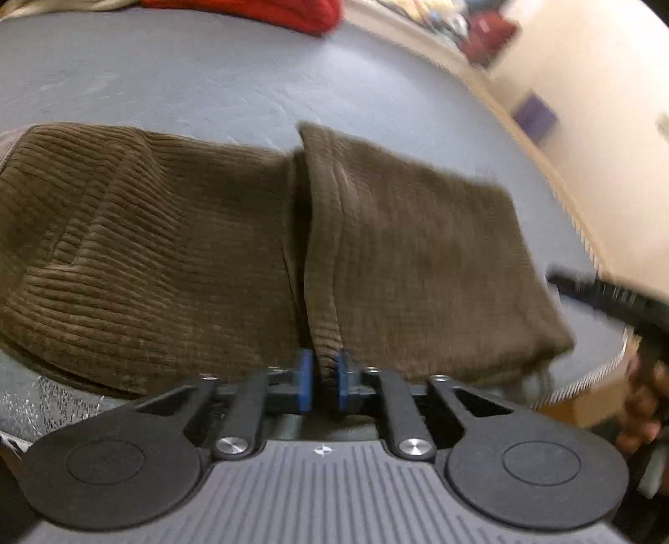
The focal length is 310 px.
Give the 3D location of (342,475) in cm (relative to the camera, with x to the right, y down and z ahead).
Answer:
(0.2, 3.9, 5.1)

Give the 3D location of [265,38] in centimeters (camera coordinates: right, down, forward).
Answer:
(-14.5, -53.4, 53.3)

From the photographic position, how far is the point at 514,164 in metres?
0.73

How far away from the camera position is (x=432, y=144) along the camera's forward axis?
0.51 metres

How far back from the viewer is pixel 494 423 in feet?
0.20

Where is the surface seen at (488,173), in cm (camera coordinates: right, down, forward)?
(34.1, -21.6, 57.0)

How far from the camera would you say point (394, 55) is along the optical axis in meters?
0.91

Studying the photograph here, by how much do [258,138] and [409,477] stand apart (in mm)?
331

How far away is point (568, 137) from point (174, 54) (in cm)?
167.7

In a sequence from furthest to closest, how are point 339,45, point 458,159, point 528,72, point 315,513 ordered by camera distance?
point 528,72
point 339,45
point 458,159
point 315,513

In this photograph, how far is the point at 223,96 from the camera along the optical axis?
0.33 meters

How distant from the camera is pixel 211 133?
0.913 ft

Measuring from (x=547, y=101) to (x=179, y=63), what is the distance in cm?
174.4

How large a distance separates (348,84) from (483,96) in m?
1.06

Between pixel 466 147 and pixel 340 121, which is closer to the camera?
pixel 340 121

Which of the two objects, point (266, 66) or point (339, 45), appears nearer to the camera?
point (266, 66)

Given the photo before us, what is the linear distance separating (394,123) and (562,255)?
449 millimetres

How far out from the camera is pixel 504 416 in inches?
2.42

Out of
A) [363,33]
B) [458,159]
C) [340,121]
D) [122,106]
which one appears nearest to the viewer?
[122,106]

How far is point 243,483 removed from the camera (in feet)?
0.15

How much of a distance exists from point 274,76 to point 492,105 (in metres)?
1.17

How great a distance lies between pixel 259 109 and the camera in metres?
0.34

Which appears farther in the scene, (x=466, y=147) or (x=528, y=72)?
(x=528, y=72)
